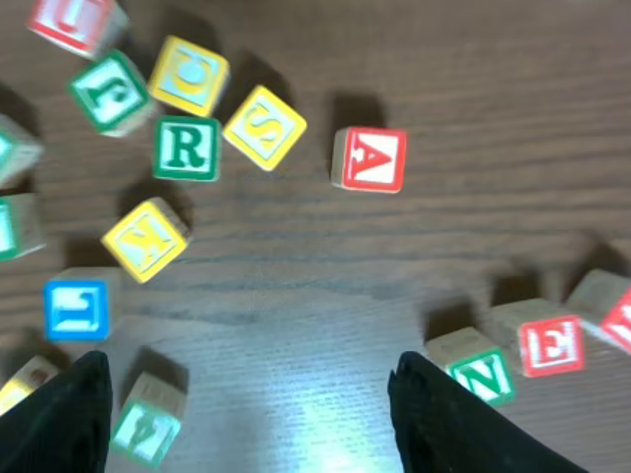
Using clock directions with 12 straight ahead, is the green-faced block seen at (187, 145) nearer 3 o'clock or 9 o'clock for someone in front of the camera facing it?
3 o'clock.
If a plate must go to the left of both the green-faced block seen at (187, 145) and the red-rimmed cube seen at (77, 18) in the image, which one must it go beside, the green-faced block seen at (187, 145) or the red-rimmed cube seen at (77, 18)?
The red-rimmed cube.
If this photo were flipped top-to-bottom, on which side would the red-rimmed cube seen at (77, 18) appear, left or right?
Left.
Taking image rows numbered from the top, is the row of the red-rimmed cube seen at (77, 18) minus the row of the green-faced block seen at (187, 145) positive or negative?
Negative.
